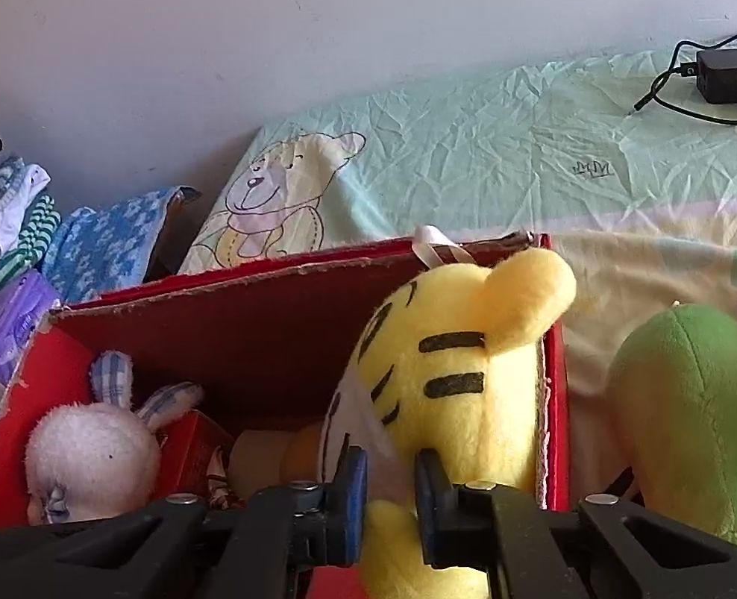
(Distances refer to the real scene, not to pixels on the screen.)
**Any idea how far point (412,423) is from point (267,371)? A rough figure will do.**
My estimate is 0.18 metres.

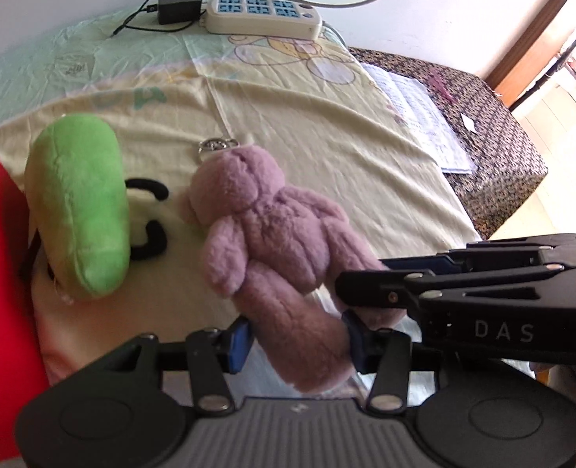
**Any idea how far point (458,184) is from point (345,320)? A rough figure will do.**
My estimate is 0.48 metres.

